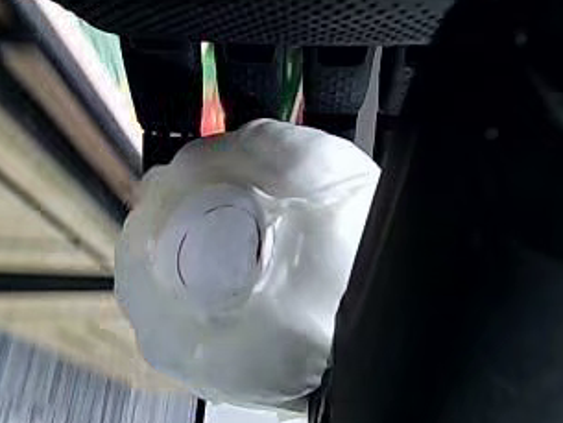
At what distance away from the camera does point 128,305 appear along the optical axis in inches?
4.62

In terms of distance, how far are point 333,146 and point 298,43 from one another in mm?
34

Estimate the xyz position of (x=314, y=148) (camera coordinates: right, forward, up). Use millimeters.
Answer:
(7, 120, 13)

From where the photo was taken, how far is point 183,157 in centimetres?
12.1

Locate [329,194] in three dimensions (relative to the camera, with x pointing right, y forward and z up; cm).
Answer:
(1.0, 11.3, 0.3)

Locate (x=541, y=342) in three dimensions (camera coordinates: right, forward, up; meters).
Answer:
(0.023, 0.050, -0.012)

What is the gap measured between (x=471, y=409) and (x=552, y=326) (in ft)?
0.038

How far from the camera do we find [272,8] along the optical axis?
7.8cm

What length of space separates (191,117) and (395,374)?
0.288 ft

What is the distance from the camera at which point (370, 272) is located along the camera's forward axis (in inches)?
2.39

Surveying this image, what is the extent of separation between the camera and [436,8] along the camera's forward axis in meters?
0.071

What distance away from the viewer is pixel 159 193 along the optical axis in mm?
118

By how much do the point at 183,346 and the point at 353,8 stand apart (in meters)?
0.071

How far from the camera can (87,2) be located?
7.7cm

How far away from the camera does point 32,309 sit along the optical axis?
1028mm

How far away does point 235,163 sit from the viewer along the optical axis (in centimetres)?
11.7
